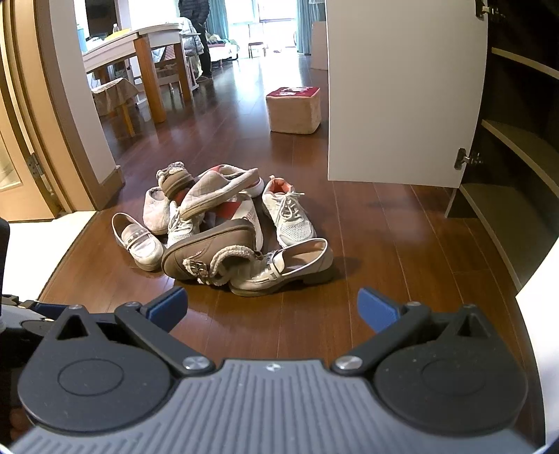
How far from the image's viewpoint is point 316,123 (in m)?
1.182

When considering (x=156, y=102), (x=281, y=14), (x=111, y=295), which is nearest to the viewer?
(x=111, y=295)

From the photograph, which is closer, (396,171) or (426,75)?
(426,75)

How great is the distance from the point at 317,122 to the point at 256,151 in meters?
0.361

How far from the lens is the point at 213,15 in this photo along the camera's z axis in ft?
13.481

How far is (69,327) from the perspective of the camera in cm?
6.3

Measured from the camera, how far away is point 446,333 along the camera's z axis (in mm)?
61

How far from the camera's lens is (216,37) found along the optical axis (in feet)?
13.812

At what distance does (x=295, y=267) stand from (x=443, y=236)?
44.6 centimetres

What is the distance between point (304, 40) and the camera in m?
4.216

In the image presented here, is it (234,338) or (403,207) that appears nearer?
(234,338)

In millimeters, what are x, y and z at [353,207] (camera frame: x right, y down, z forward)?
(238, -43, 738)

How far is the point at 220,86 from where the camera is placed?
2.328 m

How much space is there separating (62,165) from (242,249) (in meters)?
0.800

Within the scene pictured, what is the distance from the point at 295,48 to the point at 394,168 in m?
5.259

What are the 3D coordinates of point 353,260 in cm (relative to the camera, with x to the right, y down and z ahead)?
(19.2, 8.9, 59.3)

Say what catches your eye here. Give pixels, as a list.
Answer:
- cabinet [516, 146]

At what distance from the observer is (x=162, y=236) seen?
27.95 inches
